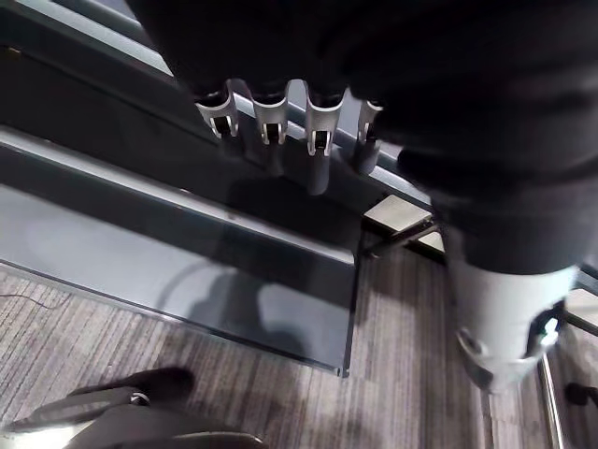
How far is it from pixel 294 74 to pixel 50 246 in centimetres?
48.5

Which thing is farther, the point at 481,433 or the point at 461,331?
the point at 481,433

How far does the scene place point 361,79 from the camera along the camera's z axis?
64 millimetres

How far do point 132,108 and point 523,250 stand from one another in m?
0.63

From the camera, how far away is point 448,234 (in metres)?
0.08

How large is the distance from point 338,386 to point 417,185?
2.069 ft

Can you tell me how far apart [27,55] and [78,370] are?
53.8 cm

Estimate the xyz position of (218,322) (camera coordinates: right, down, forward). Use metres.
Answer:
(-0.139, 0.137, 0.441)

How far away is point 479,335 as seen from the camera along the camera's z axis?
3.52 inches

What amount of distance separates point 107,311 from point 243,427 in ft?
1.06

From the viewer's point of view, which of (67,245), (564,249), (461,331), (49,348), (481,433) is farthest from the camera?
(481,433)

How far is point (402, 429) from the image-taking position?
0.62 metres

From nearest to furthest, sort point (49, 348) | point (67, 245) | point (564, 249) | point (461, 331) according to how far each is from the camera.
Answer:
point (564, 249)
point (461, 331)
point (67, 245)
point (49, 348)

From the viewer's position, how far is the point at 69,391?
1.489ft

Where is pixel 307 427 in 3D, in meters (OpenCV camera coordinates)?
(0.001, 0.376, 0.551)

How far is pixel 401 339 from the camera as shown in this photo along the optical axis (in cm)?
70.2

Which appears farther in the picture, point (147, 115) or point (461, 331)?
point (147, 115)

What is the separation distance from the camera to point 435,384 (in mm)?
686

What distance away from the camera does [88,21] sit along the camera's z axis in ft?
0.53

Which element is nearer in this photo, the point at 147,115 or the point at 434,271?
the point at 147,115

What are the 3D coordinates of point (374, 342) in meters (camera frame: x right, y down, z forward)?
(0.159, 0.259, 0.675)

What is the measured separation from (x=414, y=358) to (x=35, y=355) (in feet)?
2.46

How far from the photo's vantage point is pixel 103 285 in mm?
404
